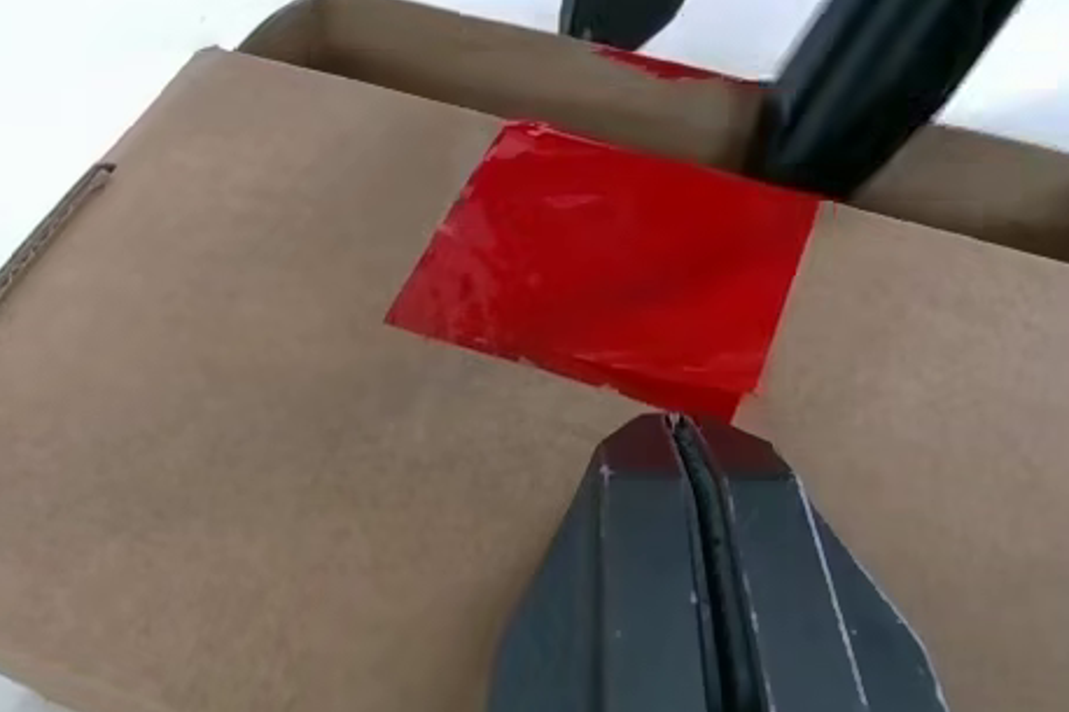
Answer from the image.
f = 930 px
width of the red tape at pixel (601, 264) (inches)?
Close to 1.9 inches.
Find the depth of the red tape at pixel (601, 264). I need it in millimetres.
It's about 123 millimetres away.
